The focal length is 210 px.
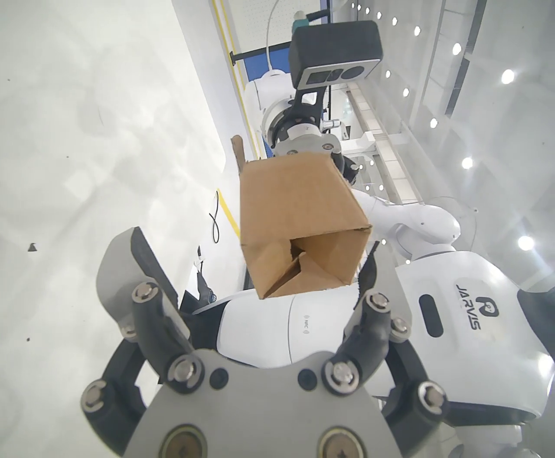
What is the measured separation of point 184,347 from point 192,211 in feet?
1.417

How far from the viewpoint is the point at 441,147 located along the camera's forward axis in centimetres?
385.7

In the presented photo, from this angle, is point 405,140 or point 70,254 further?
point 405,140

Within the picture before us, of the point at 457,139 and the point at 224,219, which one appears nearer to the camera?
the point at 224,219

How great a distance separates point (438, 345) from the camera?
30.1 cm

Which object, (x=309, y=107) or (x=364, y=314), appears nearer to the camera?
(x=364, y=314)

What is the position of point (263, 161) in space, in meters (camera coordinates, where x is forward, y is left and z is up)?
(0.183, 0.001, 0.063)

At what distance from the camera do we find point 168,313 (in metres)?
0.075

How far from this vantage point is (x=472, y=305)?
0.968 ft

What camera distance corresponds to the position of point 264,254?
5.85 inches

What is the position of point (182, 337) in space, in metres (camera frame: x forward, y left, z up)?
(0.071, 0.029, -0.036)

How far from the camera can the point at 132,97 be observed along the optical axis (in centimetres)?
30.1

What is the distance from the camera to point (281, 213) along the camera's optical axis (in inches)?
5.46

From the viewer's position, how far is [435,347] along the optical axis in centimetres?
30.2

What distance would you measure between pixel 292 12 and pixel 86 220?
115.36 inches

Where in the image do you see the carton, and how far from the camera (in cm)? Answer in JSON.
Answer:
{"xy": [299, 216], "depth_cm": 13.5}

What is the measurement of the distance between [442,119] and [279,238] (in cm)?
528.8

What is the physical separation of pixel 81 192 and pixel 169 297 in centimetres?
23.2
